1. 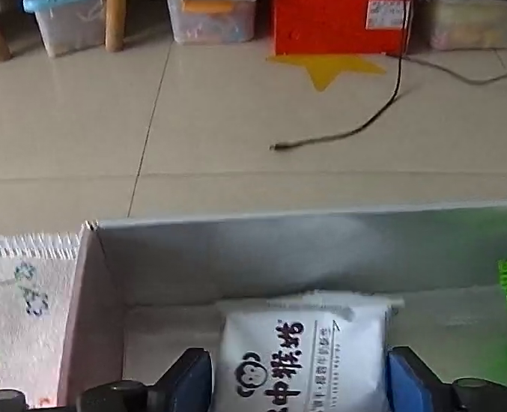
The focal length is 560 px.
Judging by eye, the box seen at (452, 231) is one hundred seventy-five millimetres from the camera.
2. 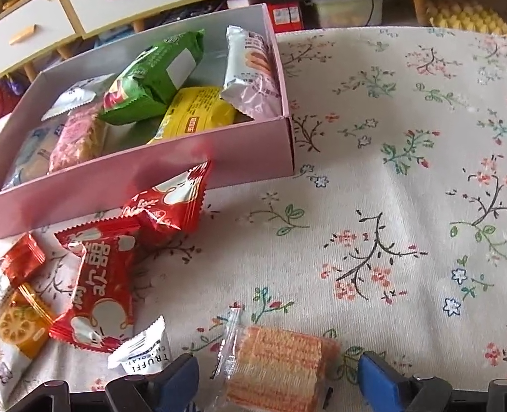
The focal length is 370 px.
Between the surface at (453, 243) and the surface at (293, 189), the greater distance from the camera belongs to the surface at (293, 189).
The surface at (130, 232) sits one hundred ninety-one millimetres from the camera.
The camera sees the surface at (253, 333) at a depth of one hundred thirty millimetres.
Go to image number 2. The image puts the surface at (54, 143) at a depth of two hundred eighty-one millimetres.
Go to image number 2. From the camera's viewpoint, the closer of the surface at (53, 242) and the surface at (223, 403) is the surface at (223, 403).
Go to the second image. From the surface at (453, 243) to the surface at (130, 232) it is one hundred seventy-four millimetres.
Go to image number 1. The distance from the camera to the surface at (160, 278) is one hundred seventy-six millimetres.
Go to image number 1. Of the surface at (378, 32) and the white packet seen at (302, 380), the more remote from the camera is the surface at (378, 32).
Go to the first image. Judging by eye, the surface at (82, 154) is seven hundred sixty-four millimetres from the camera.
